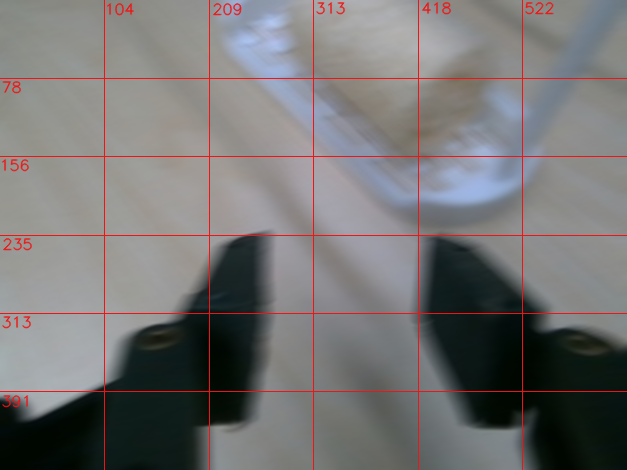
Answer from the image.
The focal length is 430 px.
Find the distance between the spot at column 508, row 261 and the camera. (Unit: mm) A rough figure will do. About 163 mm from the camera.
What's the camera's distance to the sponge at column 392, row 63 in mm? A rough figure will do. It's roughly 147 mm from the lens.
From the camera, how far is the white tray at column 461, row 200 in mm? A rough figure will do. Its depth is about 157 mm.
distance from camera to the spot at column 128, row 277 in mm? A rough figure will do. Maybe 164 mm.
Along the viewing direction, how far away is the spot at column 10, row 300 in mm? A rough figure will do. The depth is 160 mm.
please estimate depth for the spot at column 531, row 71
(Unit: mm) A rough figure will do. The camera is 207 mm from the spot at column 531, row 71.
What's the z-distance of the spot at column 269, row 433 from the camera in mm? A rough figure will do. Roughly 138 mm from the viewpoint.
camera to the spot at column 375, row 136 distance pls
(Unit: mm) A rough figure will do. It's roughly 173 mm from the lens.
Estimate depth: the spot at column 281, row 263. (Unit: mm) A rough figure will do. About 165 mm.
